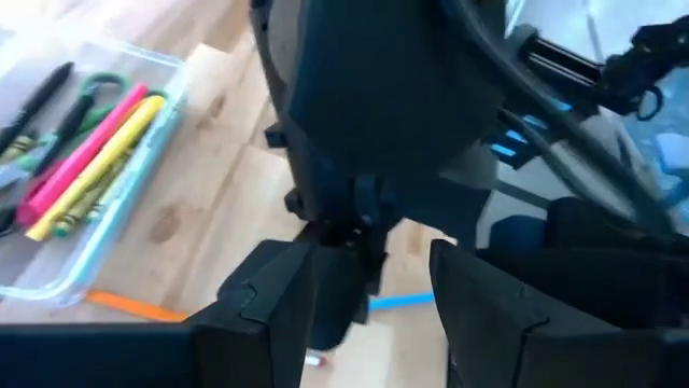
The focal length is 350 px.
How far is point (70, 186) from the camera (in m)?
0.251
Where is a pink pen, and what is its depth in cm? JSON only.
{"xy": [75, 163], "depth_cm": 25.5}
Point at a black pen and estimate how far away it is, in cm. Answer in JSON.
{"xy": [56, 80], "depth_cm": 29.4}
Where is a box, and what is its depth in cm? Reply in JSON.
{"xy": [48, 269], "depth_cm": 23.5}
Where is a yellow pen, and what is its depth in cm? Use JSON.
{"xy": [132, 128], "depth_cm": 27.9}
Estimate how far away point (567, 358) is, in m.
0.050
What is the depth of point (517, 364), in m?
0.063
